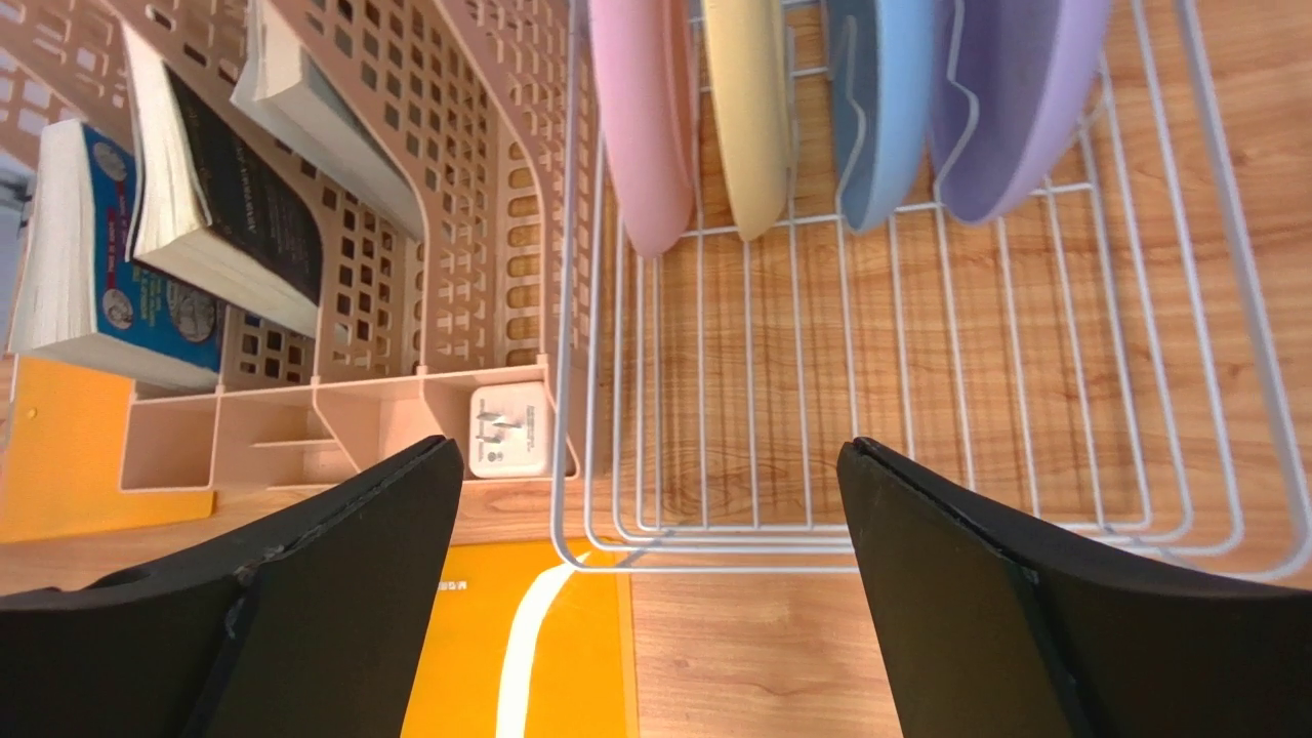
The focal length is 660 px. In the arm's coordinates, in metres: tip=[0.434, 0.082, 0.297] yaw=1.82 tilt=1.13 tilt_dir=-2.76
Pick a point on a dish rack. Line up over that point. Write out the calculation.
Dish rack: pixel (959, 545)
Going straight down, the gripper lands at: (776, 491)
Gap right in the picture: about 0.058 m
Gap up in the picture: about -0.021 m
Picture right, in the arm's axes = (cos(yaw), sin(yaw)) = (cos(1.82), sin(1.82)) = (-0.247, 0.969)
Picture up, in the arm's axes = (-sin(yaw), cos(yaw)) = (-0.969, -0.247)
Move = gap right * picture right + gap up * picture up = 0.058 * (-0.247, 0.969) + (-0.021) * (-0.969, -0.247) = (0.006, 0.061) m
Target = tip + move = (0.434, 0.082) + (0.006, 0.061) = (0.440, 0.143) m
Distance to move = sqrt(0.006^2 + 0.061^2) = 0.061 m
Lined up before the move (within 0.02 m)? 0.061 >= 0.02, so no
